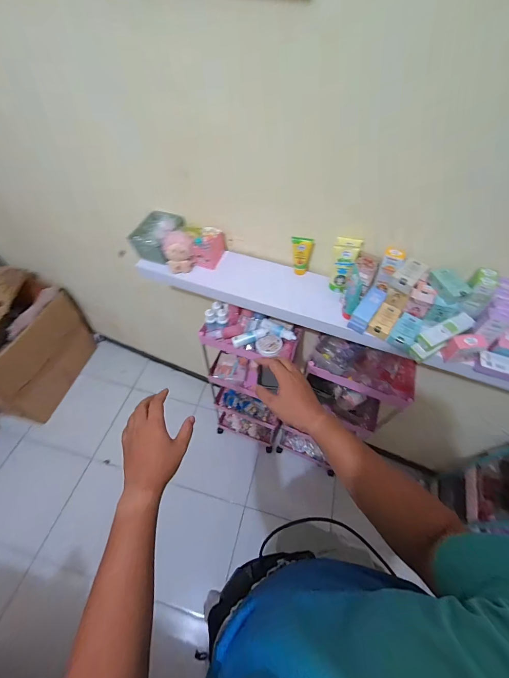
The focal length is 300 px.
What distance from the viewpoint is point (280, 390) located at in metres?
0.545

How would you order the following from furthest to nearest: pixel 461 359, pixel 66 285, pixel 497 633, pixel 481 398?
pixel 66 285 → pixel 481 398 → pixel 461 359 → pixel 497 633

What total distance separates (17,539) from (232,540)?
977 mm

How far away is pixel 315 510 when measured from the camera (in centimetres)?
140.9

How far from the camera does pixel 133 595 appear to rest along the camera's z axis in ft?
1.242

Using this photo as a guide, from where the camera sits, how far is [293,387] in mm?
539

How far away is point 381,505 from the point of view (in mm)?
465

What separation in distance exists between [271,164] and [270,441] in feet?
4.054

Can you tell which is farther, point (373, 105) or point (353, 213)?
point (353, 213)

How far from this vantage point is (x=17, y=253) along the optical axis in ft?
5.176

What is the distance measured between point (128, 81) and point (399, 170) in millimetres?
812

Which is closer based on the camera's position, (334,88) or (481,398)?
(334,88)

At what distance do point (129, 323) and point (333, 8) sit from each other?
1452 mm

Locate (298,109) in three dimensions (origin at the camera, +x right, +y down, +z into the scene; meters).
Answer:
(0.134, -0.681, 0.840)

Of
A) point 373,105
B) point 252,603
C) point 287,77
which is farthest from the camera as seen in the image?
point 287,77

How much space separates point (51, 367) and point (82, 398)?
0.231 m

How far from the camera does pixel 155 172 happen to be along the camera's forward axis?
38.79 inches

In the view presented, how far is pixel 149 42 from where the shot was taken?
79.1cm

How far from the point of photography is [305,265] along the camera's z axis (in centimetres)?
77.2

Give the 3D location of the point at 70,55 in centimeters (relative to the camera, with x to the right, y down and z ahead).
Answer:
(-49.1, -75.9, 76.6)

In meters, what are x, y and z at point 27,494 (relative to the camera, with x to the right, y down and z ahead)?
(-1.086, 0.742, 1.496)

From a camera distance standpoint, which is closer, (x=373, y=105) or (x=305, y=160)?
(x=373, y=105)

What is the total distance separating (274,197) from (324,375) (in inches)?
25.17
